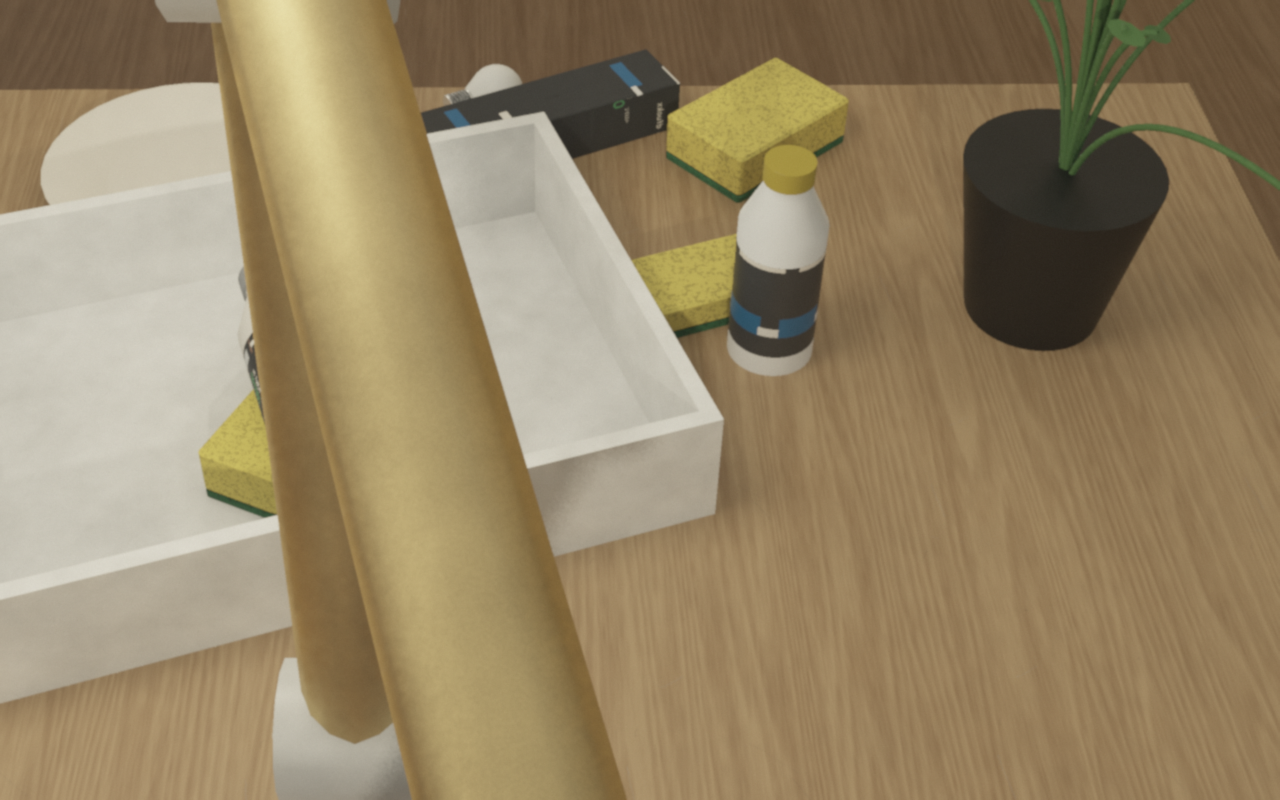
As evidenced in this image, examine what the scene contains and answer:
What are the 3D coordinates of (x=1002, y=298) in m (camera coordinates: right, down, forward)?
(0.222, -0.062, 1.057)

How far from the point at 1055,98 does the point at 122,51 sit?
1.549 meters

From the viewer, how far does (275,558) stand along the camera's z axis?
867 millimetres

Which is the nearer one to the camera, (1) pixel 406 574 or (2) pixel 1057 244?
(1) pixel 406 574

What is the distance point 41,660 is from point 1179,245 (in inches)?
30.11

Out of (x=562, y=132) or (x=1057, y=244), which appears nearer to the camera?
(x=1057, y=244)

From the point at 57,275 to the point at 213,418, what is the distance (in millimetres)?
145

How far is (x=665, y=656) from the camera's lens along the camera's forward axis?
2.953ft

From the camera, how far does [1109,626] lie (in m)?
0.924

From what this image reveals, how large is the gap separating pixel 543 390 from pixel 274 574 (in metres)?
0.226

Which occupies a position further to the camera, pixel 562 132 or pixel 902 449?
pixel 562 132

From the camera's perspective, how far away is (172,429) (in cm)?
100.3

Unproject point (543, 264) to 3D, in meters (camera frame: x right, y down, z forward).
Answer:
(-0.063, -0.088, 1.121)

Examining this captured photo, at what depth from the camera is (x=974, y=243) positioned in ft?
3.448

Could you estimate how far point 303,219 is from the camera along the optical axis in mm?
429

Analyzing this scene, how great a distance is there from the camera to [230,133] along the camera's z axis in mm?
527

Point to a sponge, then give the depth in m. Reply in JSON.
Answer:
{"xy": [754, 125], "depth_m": 1.182}

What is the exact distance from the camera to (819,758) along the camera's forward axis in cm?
85.8
